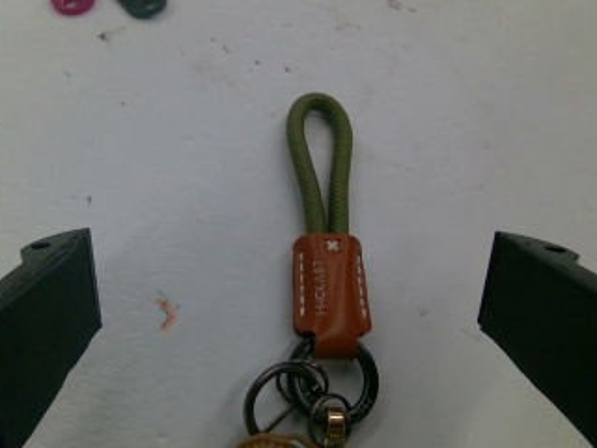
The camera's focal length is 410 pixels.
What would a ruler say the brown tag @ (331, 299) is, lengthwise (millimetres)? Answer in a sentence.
The object referred to as the brown tag @ (331, 299) is roughly 39 mm long.

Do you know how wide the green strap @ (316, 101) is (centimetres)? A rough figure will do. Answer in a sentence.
In reality, the green strap @ (316, 101) is 2 cm wide.

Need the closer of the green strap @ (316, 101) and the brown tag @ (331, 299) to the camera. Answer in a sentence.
Comparing how far the green strap @ (316, 101) and the brown tag @ (331, 299) are from the camera, the nearer is the brown tag.

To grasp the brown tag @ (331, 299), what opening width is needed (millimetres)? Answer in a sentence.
From the image, the width of the brown tag @ (331, 299) is estimated at 22 mm.

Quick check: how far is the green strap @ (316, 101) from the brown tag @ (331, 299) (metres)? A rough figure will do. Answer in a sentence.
From the green strap @ (316, 101) to the brown tag @ (331, 299) it is 0.09 m.

